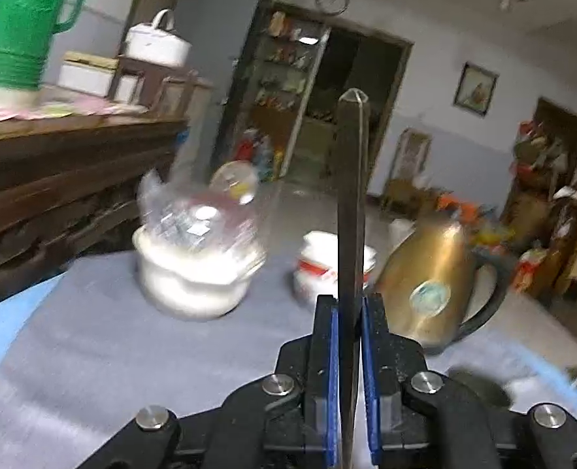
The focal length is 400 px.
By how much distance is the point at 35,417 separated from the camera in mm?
283

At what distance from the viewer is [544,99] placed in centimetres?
426.9

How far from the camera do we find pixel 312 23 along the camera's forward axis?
4.354 meters

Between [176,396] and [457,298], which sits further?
[457,298]

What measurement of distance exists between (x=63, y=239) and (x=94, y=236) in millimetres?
113

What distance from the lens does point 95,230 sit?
670 millimetres

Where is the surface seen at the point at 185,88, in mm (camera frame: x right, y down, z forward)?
(-437, -586, 1537)

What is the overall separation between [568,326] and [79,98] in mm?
3151

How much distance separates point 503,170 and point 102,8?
15.551 ft

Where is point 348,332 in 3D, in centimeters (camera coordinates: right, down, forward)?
(1.6, 2.6, 10.4)

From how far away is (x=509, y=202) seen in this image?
4.683 meters

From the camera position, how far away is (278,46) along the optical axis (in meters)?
4.472

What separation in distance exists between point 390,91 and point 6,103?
4.641m

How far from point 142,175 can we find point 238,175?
1894 millimetres

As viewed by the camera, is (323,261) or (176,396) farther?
(323,261)

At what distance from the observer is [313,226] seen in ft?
10.908

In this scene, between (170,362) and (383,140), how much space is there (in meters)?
4.573

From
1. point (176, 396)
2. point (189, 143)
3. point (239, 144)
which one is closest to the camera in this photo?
point (176, 396)

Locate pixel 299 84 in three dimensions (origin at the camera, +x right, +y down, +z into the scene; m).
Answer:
(0.106, -1.791, 4.588)

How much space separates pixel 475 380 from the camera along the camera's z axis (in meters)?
0.373

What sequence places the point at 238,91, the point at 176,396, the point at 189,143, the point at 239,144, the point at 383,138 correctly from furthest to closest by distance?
1. the point at 383,138
2. the point at 239,144
3. the point at 238,91
4. the point at 189,143
5. the point at 176,396

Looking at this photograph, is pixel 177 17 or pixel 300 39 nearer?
pixel 177 17

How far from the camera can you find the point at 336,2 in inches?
164.69
